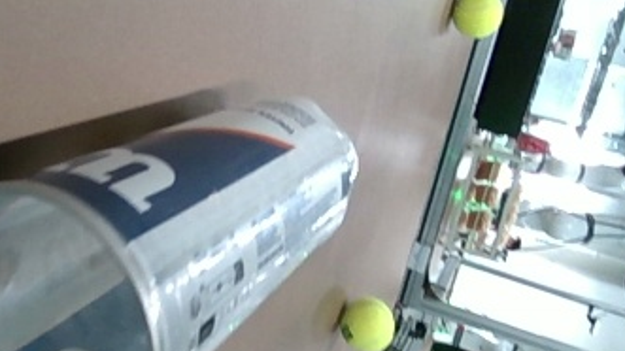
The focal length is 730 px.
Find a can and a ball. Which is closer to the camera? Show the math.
Can: at (82, 284), depth ≈ 21.6 cm
Ball: at (367, 321), depth ≈ 88.7 cm
Depths: 21.6 < 88.7
Closer to the camera: can
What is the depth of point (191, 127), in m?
0.266
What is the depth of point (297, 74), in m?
0.453
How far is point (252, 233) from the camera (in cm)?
23.2
